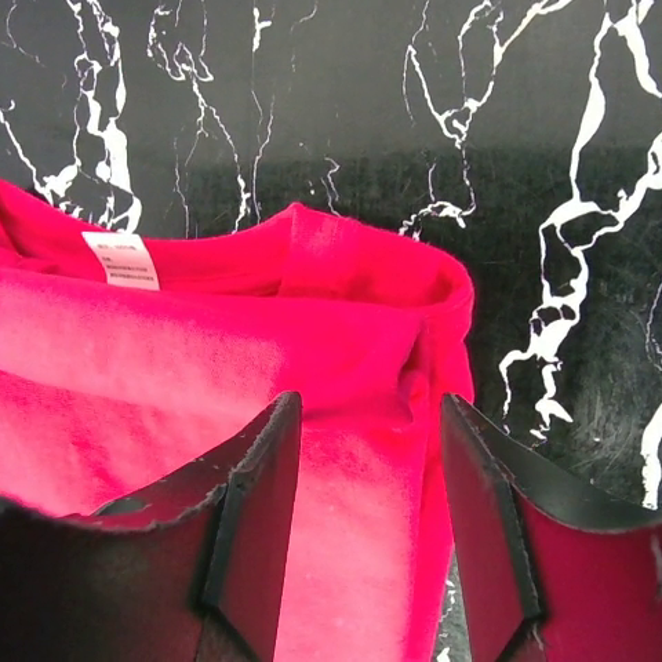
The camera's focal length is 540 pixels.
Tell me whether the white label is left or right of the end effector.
Left
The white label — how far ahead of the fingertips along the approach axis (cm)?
8.6 cm
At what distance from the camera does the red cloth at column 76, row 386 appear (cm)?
19.4 cm
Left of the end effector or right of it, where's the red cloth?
Left
